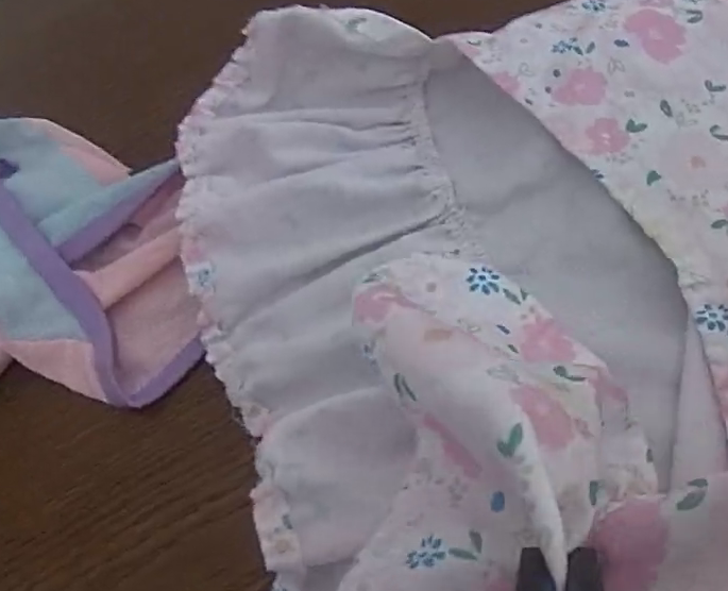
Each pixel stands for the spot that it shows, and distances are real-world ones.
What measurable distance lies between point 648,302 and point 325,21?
16.2 cm

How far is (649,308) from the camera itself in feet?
0.73

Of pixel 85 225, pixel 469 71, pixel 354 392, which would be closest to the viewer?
pixel 354 392

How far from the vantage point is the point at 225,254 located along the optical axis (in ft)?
0.92

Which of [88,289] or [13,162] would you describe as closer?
[88,289]

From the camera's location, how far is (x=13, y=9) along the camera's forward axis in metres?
0.56

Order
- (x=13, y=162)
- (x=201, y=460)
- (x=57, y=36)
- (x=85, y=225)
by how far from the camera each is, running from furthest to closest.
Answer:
(x=57, y=36)
(x=13, y=162)
(x=85, y=225)
(x=201, y=460)

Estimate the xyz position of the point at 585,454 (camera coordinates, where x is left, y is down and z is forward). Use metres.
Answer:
(-0.046, 0.034, 0.160)

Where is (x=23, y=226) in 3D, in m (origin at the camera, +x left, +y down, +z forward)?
(0.148, -0.032, 0.319)

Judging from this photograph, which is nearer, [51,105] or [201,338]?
[201,338]

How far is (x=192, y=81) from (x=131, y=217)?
97 millimetres

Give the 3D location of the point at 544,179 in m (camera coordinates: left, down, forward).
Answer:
(-0.060, -0.040, 0.262)

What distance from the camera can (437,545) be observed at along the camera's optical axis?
160 millimetres

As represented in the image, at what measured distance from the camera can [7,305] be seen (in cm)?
30.2

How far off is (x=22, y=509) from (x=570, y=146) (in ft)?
0.80

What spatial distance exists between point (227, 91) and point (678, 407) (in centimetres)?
21.0

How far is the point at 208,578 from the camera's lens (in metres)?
0.24

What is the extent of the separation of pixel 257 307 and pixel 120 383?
0.07m

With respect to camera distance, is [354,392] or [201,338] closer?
[354,392]

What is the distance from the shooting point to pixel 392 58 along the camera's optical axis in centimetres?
29.0

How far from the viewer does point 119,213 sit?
32.3 centimetres

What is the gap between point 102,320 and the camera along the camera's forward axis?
30.0 cm

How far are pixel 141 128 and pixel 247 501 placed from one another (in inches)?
8.43
